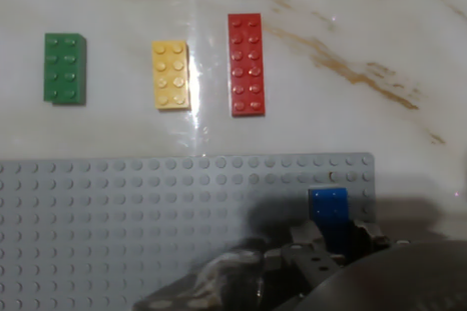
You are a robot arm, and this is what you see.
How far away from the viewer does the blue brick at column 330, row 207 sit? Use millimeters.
approximately 196 millimeters
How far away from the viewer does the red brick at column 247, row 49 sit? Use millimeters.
approximately 219 millimeters
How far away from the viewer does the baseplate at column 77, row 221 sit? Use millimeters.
approximately 214 millimeters
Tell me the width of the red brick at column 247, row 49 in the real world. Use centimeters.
approximately 1.6 centimeters
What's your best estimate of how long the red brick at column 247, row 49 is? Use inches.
approximately 1.9 inches
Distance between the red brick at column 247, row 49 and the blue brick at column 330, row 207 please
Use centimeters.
approximately 8.5 centimeters
